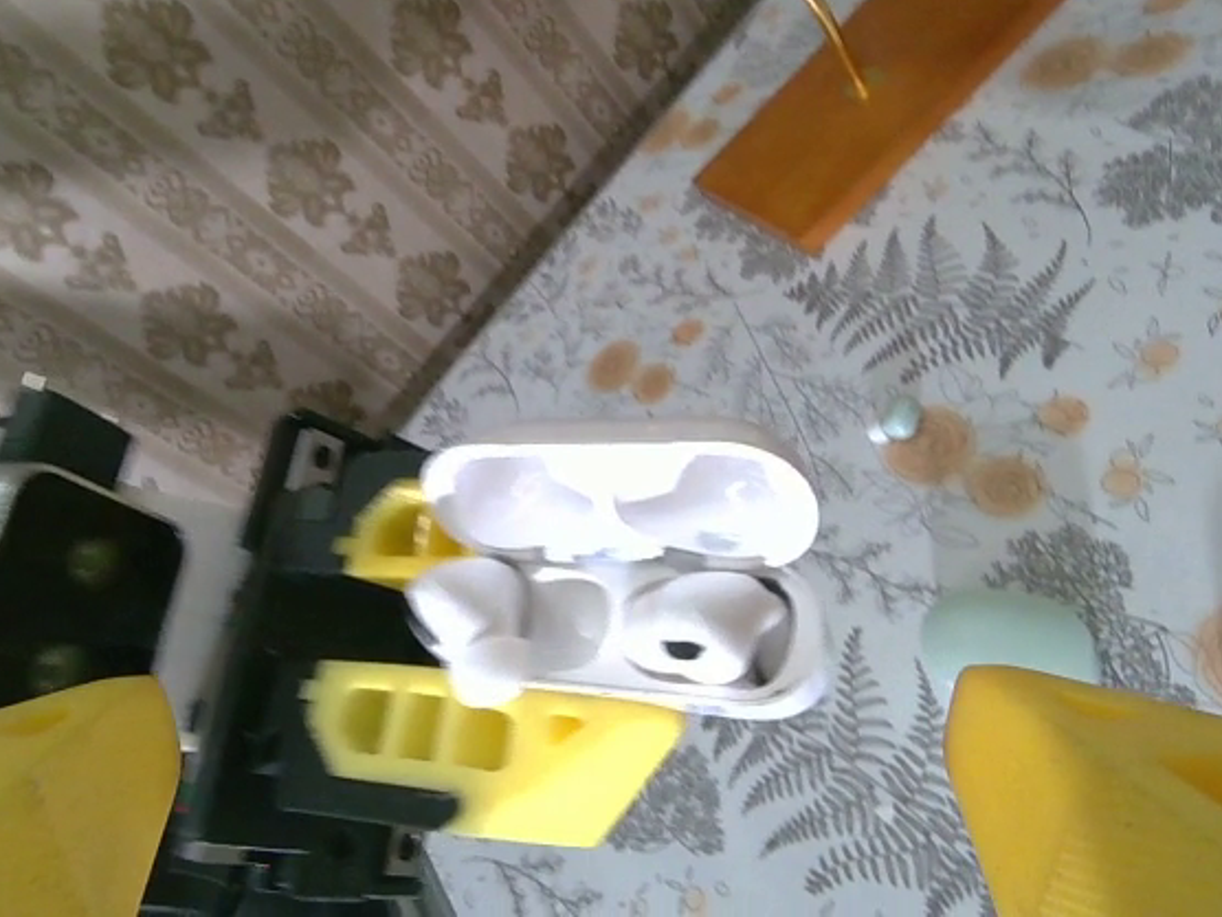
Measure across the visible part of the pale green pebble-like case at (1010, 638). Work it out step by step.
True size ≈ 5.7 cm
Opposite edges: (921, 652), (1086, 628)
Size in pixels = √((1086 − 921)² + (652 − 628)²) = 167 px
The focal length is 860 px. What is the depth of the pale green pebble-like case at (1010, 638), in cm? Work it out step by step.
Distance from the camera = focal length × true size ÷ size in pixels = 860 × 5.7 ÷ 167 = 29.4 cm
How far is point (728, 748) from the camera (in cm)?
38.1
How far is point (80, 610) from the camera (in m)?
0.138
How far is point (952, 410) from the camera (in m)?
0.400
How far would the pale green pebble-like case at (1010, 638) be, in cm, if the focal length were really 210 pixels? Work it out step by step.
Distance from the camera = focal length × true size ÷ size in pixels = 210 × 5.7 ÷ 167 = 7.2 cm
